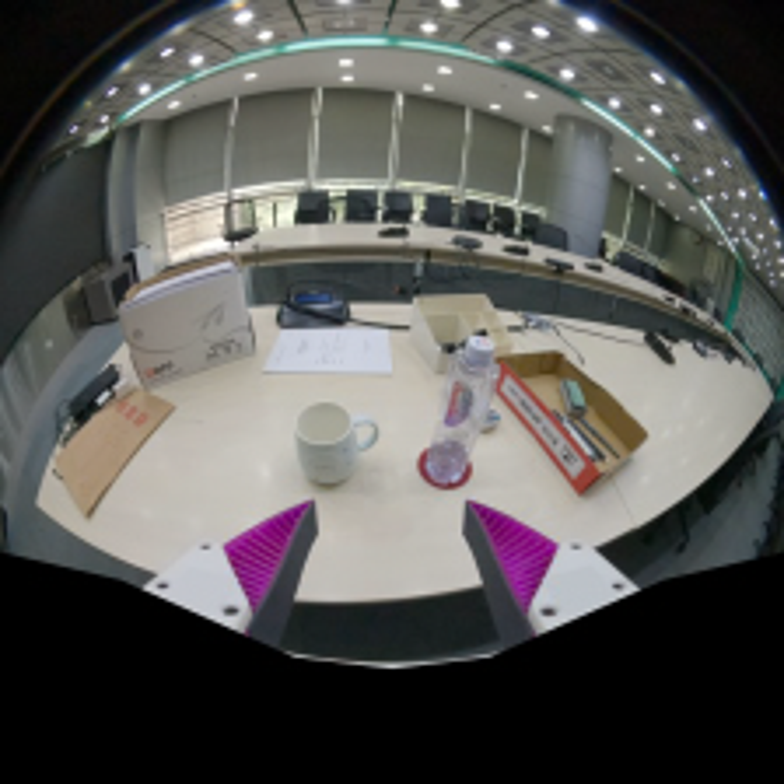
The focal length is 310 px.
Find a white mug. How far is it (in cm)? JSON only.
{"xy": [327, 446], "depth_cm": 37.9}
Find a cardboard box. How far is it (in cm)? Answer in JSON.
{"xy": [537, 400], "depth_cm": 53.3}
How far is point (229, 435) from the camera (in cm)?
49.1
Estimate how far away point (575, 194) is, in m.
3.032
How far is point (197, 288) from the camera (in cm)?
51.6
